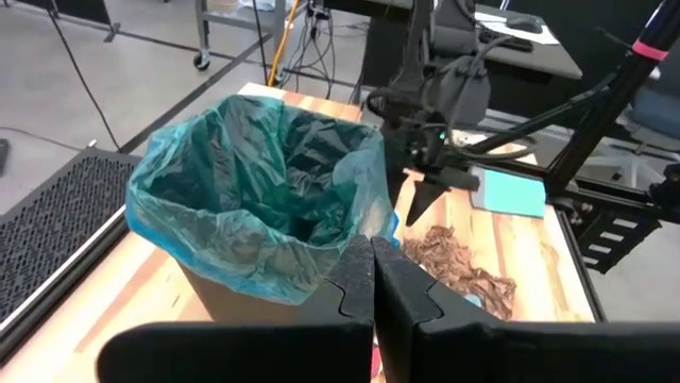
Is the bag seen at (258, 184) located on the left relative to the gripper in this image? Answer yes or no.

yes

How far ahead along the tool axis is the bag seen at (258, 184) from the TCP in cm?

28.4

